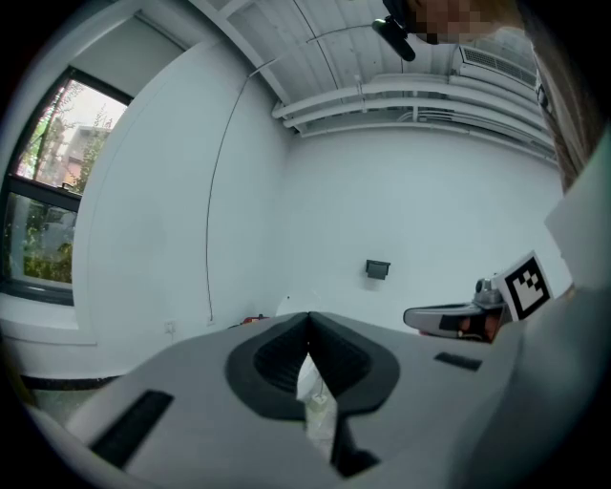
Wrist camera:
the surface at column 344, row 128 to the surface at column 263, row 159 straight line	0.93 m.
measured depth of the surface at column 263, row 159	1.32 m.
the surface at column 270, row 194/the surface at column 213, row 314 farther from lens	The surface at column 270, row 194.
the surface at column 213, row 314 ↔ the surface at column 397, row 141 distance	2.27 m.
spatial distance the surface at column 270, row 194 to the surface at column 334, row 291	1.17 m.
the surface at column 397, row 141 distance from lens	1.08 m.
